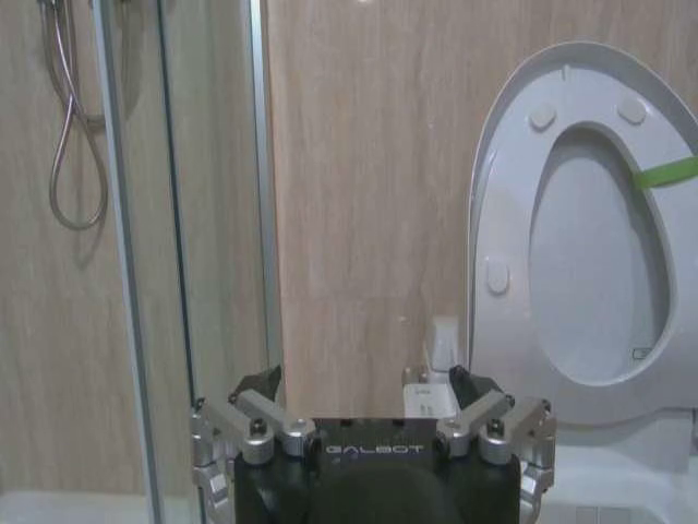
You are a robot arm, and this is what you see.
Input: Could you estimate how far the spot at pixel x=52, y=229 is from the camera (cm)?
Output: 94.4 centimeters
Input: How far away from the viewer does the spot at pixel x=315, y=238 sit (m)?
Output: 0.883 meters
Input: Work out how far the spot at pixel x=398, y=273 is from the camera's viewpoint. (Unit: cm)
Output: 87.2 centimeters
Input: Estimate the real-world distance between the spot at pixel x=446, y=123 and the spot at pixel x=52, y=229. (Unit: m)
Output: 1.045 meters
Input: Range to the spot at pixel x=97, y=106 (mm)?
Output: 887 millimeters
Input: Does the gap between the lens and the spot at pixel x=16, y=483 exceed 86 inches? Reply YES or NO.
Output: NO
